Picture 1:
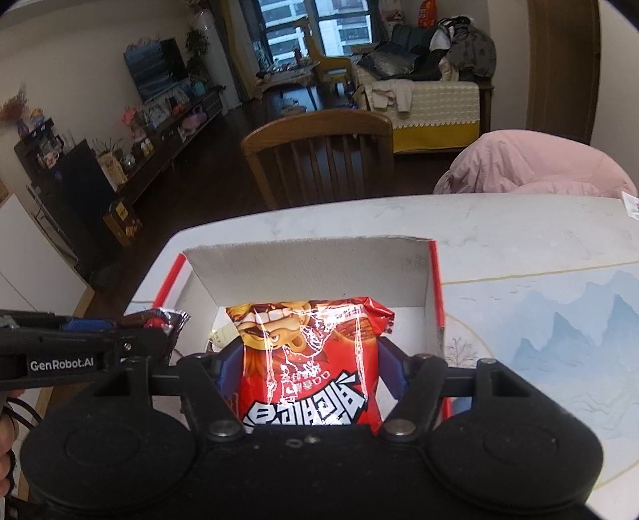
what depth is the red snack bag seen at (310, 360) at Close to 0.13m.
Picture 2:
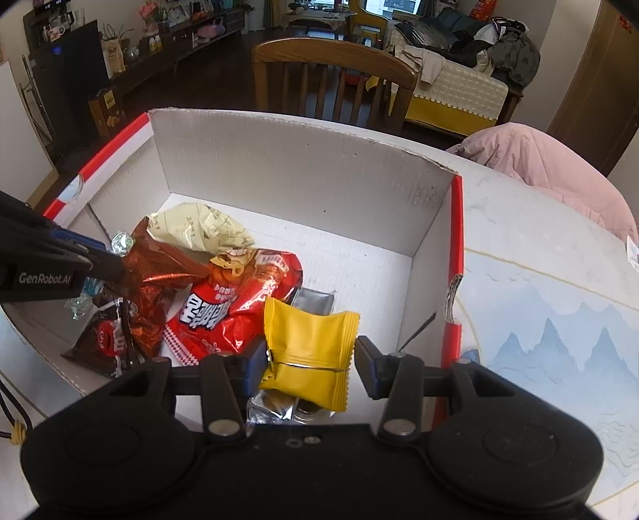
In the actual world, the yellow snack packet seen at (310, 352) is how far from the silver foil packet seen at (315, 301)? Looks like 0.08m.
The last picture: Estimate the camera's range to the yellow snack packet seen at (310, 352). It's 0.14m away.
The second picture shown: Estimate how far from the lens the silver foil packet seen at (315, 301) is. Depth: 0.21m.
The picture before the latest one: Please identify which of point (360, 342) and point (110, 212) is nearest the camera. Point (360, 342).
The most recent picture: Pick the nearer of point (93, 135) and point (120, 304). Point (120, 304) sits closer.
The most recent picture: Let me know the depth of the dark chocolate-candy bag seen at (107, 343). Depth: 0.16m.
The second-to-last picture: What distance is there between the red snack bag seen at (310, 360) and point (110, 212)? About 2.32m, straight-line.
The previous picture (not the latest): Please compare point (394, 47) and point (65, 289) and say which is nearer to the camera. It looks like point (65, 289) is nearer.
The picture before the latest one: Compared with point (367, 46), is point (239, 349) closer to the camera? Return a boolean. true
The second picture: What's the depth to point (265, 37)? Around 2.95m.
